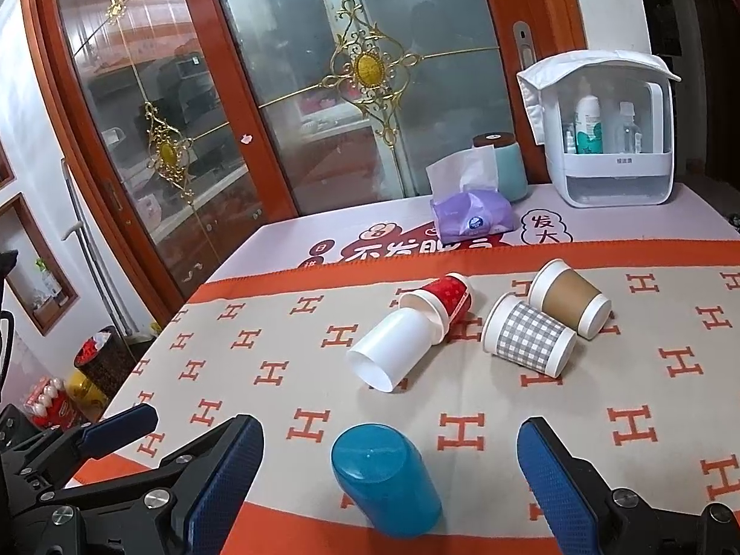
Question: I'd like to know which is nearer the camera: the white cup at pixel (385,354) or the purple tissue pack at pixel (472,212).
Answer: white cup

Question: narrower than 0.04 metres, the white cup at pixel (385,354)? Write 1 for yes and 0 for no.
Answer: 0

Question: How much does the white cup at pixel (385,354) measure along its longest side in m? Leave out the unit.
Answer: 0.107

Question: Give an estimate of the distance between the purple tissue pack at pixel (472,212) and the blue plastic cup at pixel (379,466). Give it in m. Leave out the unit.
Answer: 0.505

